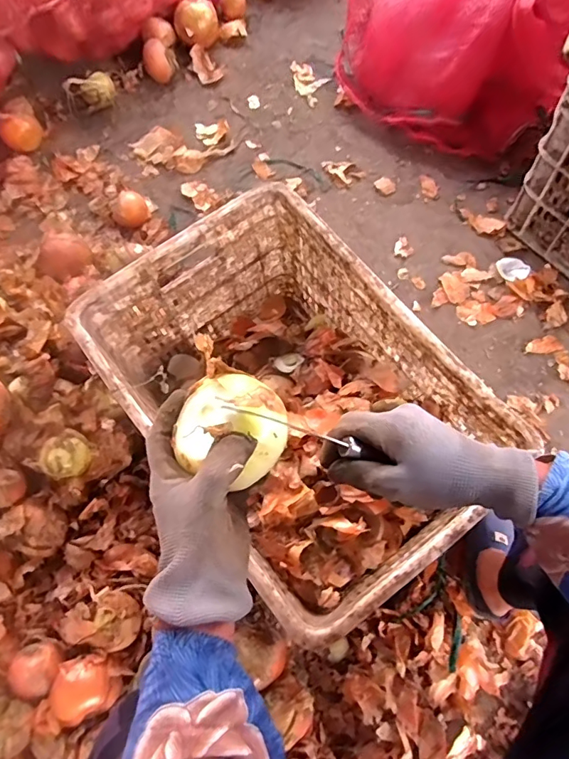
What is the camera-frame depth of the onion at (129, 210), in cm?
95.4
